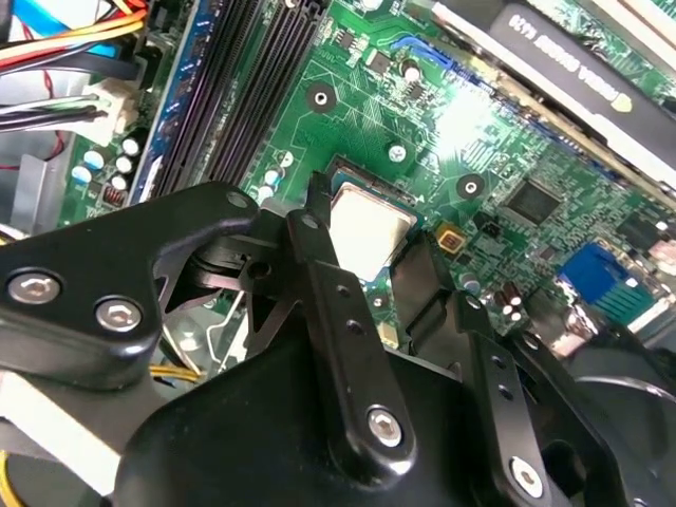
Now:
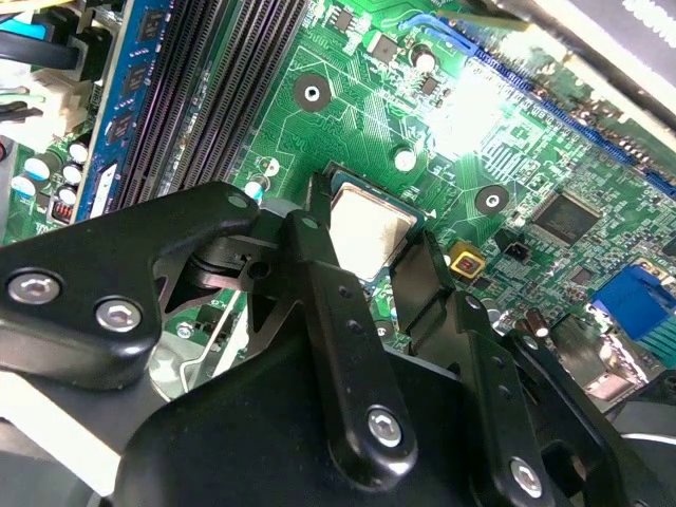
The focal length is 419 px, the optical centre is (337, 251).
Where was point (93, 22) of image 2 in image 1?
[147, 42]
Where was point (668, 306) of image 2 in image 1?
[620, 278]
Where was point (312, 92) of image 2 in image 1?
[320, 97]
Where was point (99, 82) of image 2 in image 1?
[149, 90]
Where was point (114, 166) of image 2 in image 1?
[160, 157]
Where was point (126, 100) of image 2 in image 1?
[174, 104]
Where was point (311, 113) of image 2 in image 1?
[320, 114]
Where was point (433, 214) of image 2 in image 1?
[421, 199]
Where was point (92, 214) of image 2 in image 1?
[141, 197]
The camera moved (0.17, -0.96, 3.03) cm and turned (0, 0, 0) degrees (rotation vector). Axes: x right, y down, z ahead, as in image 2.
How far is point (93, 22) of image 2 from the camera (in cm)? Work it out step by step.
Same point in image 1: (147, 42)
Lens distortion: small
Without the rotation = (147, 42) rotated by (0, 0, 0) degrees = (147, 42)
Shift in x = 147 - 93 = 54 px
Pixels from centre = 147 - 337 = -190 px
Depth = (focal length × move right - pixels from centre × move ahead) / shift = (419 × 0.17 - (-190) × 3.03) / 54 = (71.23 - (-575.7)) / 54 = 646.93 / 54 = 12.0 cm
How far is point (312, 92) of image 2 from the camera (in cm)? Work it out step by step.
Same point in image 1: (320, 97)
Lens distortion: small
Without the rotation = (320, 97) rotated by (0, 0, 0) degrees = (320, 97)
Shift in x = 320 - 312 = 8 px, too small to triangulate
Estimated depth ≈ 13.4 cm
